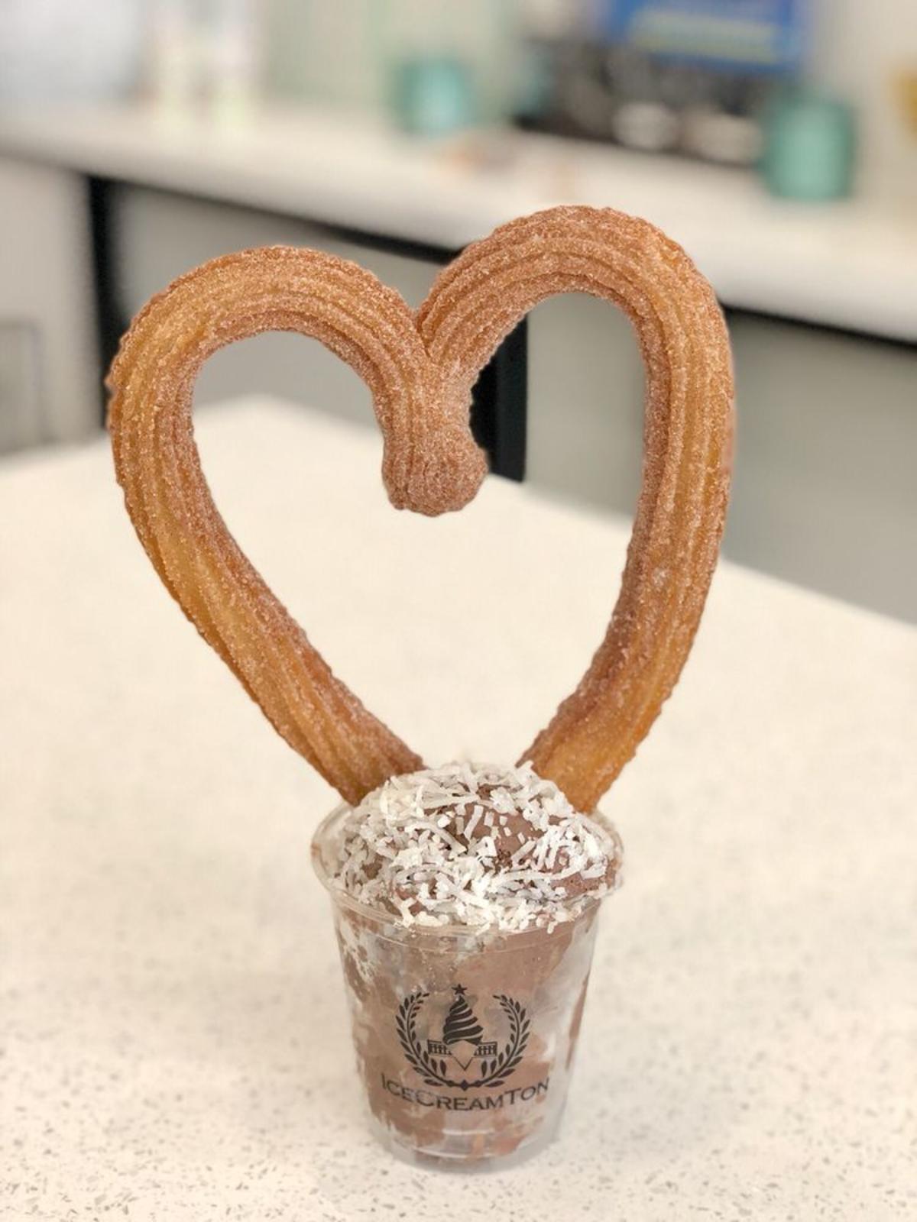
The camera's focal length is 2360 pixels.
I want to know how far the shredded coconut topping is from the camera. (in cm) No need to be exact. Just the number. 67
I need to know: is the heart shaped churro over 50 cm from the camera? yes
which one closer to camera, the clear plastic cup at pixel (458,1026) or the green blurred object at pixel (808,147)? clear plastic cup
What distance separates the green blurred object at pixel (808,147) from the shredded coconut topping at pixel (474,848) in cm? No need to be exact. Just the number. 137
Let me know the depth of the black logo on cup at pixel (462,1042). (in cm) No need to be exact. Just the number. 68
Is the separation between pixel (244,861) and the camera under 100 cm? yes
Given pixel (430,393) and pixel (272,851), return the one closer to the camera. pixel (430,393)
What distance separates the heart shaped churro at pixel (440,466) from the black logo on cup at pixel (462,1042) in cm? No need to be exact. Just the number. 17
